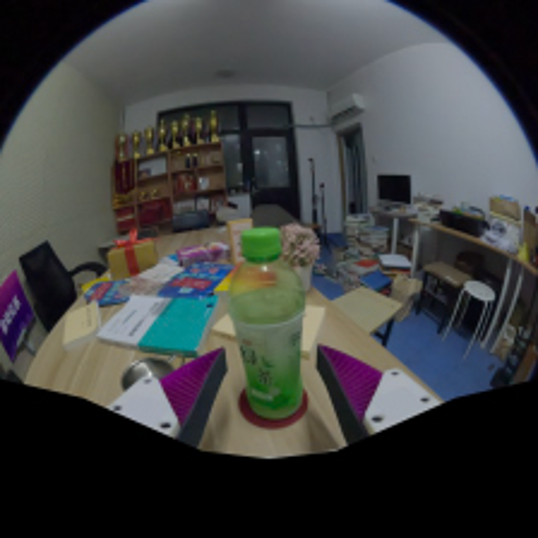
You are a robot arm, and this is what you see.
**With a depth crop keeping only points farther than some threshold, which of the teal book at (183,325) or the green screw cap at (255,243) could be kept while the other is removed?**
the teal book

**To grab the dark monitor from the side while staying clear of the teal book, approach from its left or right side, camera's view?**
right

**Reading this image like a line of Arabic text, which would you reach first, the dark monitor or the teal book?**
the dark monitor

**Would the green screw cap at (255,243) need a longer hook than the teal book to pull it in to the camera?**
no

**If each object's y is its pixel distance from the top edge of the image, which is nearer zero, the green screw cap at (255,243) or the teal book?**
the green screw cap

